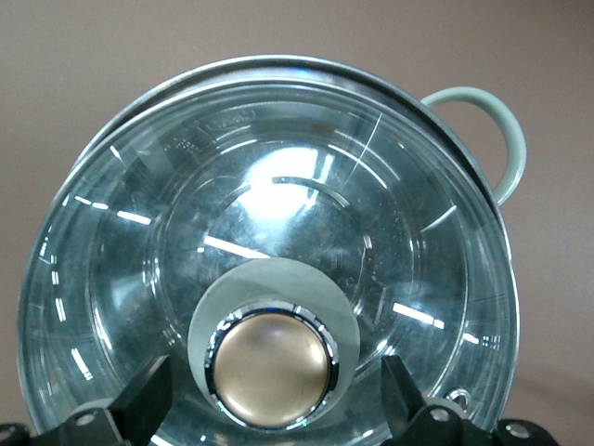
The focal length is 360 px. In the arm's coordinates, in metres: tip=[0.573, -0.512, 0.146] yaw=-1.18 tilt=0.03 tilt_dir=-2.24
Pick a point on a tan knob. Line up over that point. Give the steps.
Tan knob: at (269, 368)
Spot straight below the gripper: (277, 363)
Error right in the picture: about 0.000 m
Error up in the picture: about 0.017 m
Picture right, in the arm's axes = (cos(yaw), sin(yaw)) = (cos(-1.18), sin(-1.18)) = (0.381, -0.925)
Picture up, in the arm's axes = (-sin(yaw), cos(yaw)) = (0.925, 0.381)
Move = error right * picture right + error up * picture up = 0.000 * (0.381, -0.925) + 0.017 * (0.925, 0.381) = (0.016, 0.006) m
New position = tip + move = (0.573, -0.512) + (0.016, 0.006) = (0.589, -0.506) m
Distance to move = sqrt(0.016^2 + 0.006^2) = 0.017 m
Already lined up (within 0.02 m)? 0.017 < 0.02, so yes
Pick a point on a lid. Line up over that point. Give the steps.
Lid: at (278, 185)
Spot straight below the gripper: (277, 363)
Error right in the picture: about 0.003 m
Error up in the picture: about 0.080 m
Picture right, in the arm's axes = (cos(yaw), sin(yaw)) = (cos(-1.18), sin(-1.18)) = (0.381, -0.925)
Picture up, in the arm's axes = (-sin(yaw), cos(yaw)) = (0.925, 0.381)
Move = error right * picture right + error up * picture up = 0.003 * (0.381, -0.925) + 0.080 * (0.925, 0.381) = (0.075, 0.028) m
New position = tip + move = (0.573, -0.512) + (0.075, 0.028) = (0.648, -0.484) m
Distance to move = sqrt(0.075^2 + 0.028^2) = 0.080 m
Already lined up (within 0.02 m)? 0.080 >= 0.02, so no
